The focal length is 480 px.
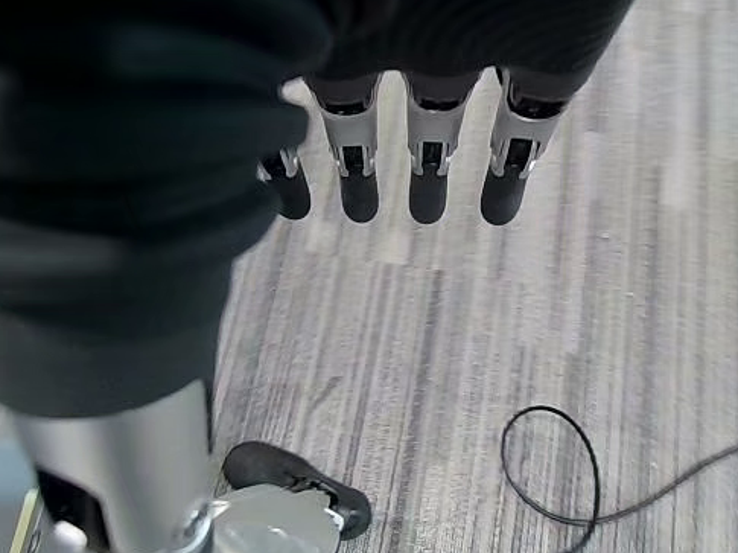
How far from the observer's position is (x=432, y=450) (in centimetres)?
55.1

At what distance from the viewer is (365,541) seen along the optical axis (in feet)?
1.72

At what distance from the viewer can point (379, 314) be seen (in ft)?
1.99

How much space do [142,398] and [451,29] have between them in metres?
0.06

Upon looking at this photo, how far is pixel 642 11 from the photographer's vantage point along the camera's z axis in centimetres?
73.8

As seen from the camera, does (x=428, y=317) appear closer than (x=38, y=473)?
No

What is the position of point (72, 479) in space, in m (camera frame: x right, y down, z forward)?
(-0.039, 0.027, 0.063)

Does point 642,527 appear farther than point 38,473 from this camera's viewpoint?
Yes

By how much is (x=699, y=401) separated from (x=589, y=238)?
0.24 m

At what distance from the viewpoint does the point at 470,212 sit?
65.1cm

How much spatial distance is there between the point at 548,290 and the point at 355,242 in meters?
0.26

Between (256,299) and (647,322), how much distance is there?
0.49 m

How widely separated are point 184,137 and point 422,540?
0.57 metres

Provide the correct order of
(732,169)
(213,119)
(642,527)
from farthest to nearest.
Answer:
(732,169) → (642,527) → (213,119)

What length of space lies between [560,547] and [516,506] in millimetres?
64

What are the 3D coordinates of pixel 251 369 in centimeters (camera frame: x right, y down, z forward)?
(-14.5, 11.4, 59.0)

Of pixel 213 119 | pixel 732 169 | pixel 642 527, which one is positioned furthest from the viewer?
pixel 732 169

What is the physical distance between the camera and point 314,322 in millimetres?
606

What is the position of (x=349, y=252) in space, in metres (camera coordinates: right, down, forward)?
(-0.026, -0.031, 0.636)

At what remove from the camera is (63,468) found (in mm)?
63

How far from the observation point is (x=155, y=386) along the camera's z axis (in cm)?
6.2

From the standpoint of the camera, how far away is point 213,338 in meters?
0.07
